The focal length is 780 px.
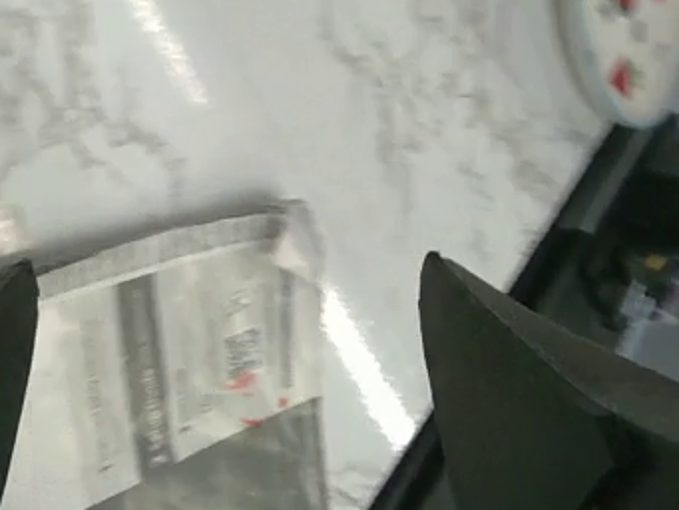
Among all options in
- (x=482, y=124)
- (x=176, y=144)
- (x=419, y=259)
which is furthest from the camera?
(x=482, y=124)

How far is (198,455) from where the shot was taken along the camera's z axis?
0.338m

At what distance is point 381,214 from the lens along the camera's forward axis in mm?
433

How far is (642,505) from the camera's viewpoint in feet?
0.240

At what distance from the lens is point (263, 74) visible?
36.0cm

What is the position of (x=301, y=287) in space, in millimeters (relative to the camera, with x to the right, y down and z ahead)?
(-18, 15, 362)

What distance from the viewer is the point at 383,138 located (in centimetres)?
42.9

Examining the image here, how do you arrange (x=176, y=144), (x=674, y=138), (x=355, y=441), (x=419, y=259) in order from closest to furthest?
(x=176, y=144) → (x=355, y=441) → (x=419, y=259) → (x=674, y=138)

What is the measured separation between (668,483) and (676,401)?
20 millimetres

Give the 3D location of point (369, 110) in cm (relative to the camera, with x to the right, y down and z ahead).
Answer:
(1.5, -7.8, 41.8)

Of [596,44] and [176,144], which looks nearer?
[176,144]

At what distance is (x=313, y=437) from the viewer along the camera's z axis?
1.294 ft

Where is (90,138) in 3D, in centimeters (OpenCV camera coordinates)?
(-9.8, -4.6, 29.6)

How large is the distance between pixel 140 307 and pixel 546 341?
22.8 centimetres

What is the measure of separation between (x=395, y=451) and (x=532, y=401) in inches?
14.82

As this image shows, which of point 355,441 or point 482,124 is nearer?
point 355,441

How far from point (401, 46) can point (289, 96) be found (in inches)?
3.63

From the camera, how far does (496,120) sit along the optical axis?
1.678ft

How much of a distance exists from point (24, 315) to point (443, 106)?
0.366 m

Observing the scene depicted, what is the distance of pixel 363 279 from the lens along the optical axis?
427 millimetres

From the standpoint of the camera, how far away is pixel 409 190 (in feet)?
1.475

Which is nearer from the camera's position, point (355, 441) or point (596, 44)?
point (355, 441)
